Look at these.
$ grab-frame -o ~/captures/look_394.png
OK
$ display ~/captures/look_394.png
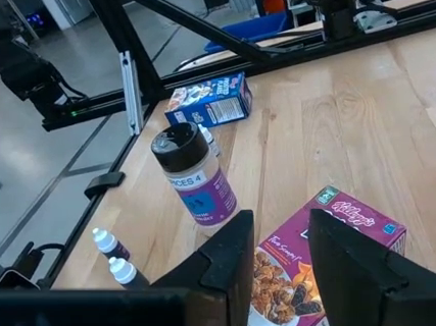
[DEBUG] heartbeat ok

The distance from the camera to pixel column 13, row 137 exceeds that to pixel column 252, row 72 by 281.7 centimeters.
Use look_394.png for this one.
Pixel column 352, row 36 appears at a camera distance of 52.1 centimeters.
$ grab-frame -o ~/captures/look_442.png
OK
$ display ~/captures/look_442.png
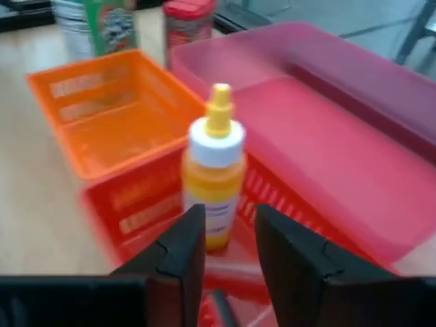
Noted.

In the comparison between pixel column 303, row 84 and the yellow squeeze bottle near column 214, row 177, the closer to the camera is the yellow squeeze bottle near column 214, row 177.
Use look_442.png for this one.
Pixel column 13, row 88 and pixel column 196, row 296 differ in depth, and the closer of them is pixel column 196, row 296.
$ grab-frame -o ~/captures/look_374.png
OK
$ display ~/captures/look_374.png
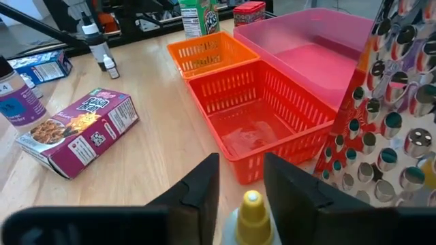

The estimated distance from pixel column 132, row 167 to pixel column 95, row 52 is 31.9 centimeters.
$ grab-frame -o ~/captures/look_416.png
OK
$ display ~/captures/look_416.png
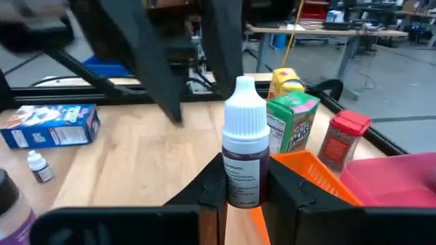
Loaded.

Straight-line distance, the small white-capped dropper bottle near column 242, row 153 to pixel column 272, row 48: 389.3 centimeters.
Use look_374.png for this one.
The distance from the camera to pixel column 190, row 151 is 31.1 centimeters.
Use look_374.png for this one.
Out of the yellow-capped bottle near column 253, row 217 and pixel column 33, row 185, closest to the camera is the yellow-capped bottle near column 253, row 217.
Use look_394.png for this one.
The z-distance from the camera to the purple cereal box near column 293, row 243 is 23.6 centimeters.
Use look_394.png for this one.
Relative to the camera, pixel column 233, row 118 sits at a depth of 48.9 centimeters.
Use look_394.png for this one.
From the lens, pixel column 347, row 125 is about 38.5 centimeters away.
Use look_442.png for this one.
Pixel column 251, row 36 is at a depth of 32.9 centimeters.
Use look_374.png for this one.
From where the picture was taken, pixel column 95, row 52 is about 47.9 centimeters away.
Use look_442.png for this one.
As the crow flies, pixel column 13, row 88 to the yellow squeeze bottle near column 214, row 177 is 32.0 centimeters.
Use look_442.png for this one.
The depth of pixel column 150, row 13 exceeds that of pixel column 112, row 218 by 34.1 centimeters.
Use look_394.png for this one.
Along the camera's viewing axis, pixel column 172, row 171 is 27.8 centimeters out.
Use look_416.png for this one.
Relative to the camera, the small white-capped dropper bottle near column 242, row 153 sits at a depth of 7.7 centimeters.
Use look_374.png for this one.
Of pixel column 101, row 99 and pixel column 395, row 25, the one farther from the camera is pixel column 101, row 99.
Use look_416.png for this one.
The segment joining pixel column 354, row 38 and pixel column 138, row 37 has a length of 300.4 centimeters.
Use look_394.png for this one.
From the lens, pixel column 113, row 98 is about 71.4 centimeters away.
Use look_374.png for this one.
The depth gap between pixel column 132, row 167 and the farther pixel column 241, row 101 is 6.4 centimeters.
